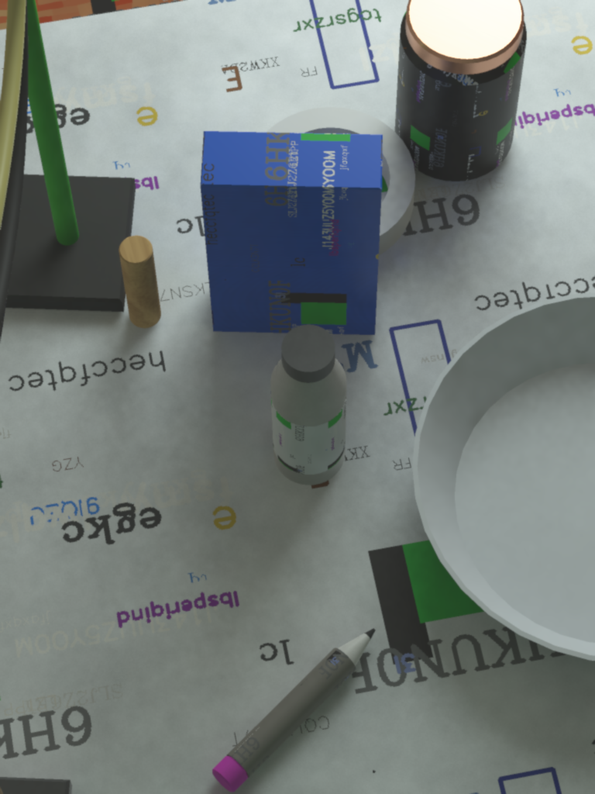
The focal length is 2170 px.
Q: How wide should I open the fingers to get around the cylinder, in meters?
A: roughly 0.02 m
